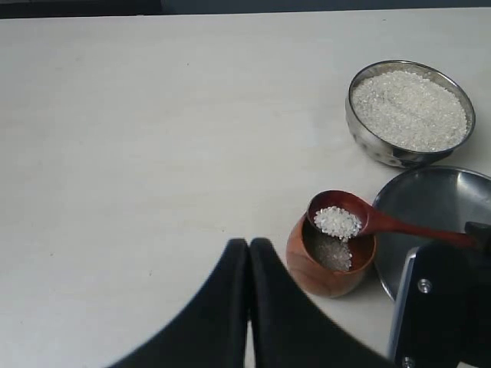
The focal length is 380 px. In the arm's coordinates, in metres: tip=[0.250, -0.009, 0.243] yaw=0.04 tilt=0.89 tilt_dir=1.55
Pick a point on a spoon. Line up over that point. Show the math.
Spoon: at (383, 222)
Going straight down, the gripper lands at: (222, 346)
Error right in the picture: about 0.133 m
Error up in the picture: about 0.090 m
Picture right, in the arm's axes = (cos(yaw), sin(yaw)) = (cos(0.04), sin(0.04)) = (0.999, 0.040)
Picture up, in the arm's axes = (-sin(yaw), cos(yaw)) = (-0.040, 0.999)
Move = error right * picture right + error up * picture up = 0.133 * (0.999, 0.040) + 0.090 * (-0.040, 0.999) = (0.129, 0.095) m
Goal = tip + move = (0.250, -0.009) + (0.129, 0.095) = (0.379, 0.086) m
Length of the move = sqrt(0.129^2 + 0.095^2) = 0.160 m
Lined up to begin with (within 0.02 m)? 0.160 >= 0.02, so no
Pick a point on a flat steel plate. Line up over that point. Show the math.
Flat steel plate: at (433, 208)
Going straight down, the gripper lands at: (222, 346)
Error right in the picture: about 0.229 m
Error up in the picture: about 0.140 m
Picture right, in the arm's axes = (cos(yaw), sin(yaw)) = (cos(0.04), sin(0.04)) = (0.999, 0.040)
Picture up, in the arm's axes = (-sin(yaw), cos(yaw)) = (-0.040, 0.999)
Move = error right * picture right + error up * picture up = 0.229 * (0.999, 0.040) + 0.140 * (-0.040, 0.999) = (0.223, 0.149) m
Goal = tip + move = (0.250, -0.009) + (0.223, 0.149) = (0.473, 0.140) m
Length of the move = sqrt(0.223^2 + 0.149^2) = 0.268 m
Lined up to begin with (within 0.02 m)? 0.268 >= 0.02, so no
